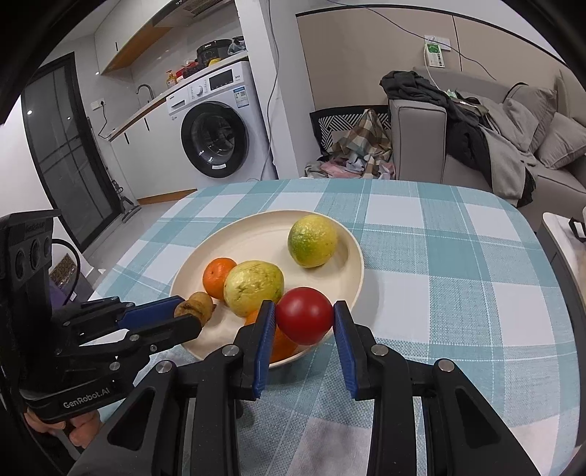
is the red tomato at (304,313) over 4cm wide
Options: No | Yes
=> No
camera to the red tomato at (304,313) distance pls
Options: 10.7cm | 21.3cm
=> 10.7cm
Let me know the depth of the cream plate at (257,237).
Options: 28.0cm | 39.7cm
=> 28.0cm
